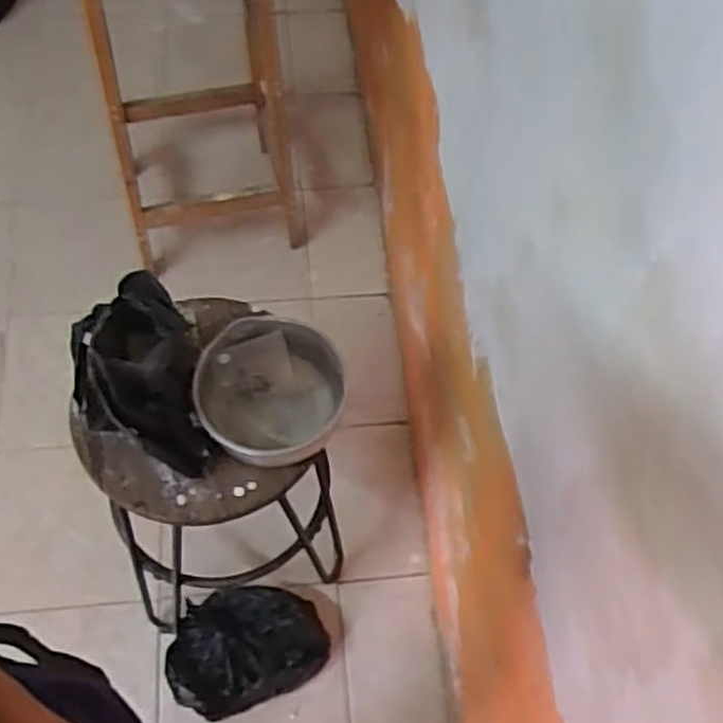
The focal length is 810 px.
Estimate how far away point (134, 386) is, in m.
0.831
